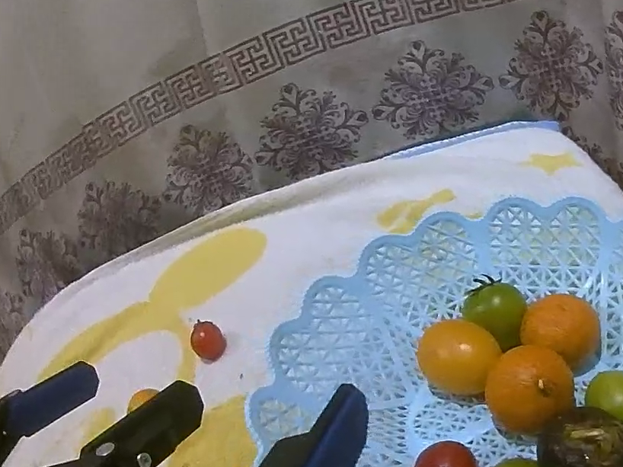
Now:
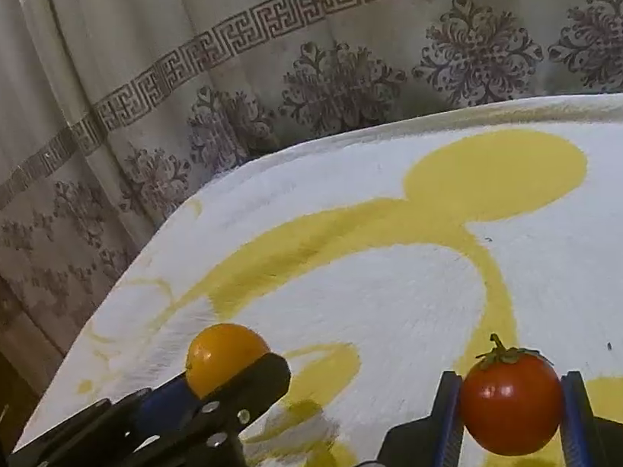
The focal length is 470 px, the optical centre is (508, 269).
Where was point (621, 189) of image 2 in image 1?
[279, 261]
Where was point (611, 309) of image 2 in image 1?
[248, 350]
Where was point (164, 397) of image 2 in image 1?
moved
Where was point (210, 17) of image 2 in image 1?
[19, 172]
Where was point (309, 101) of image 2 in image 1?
[99, 232]
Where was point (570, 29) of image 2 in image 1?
[266, 136]
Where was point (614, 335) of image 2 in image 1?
[246, 367]
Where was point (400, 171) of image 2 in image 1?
[151, 280]
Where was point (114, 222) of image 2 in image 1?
out of view
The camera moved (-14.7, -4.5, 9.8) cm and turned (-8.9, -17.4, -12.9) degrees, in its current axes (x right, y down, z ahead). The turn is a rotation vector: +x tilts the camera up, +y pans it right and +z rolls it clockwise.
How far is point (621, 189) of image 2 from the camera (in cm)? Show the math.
Match in image 1: (279, 261)
Lens distortion: too large to triangulate
Depth by eye ≈ 31.6 cm
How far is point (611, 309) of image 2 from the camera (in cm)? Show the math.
Match in image 1: (248, 350)
Lens distortion: too large to triangulate
Depth by eye ≈ 24.4 cm
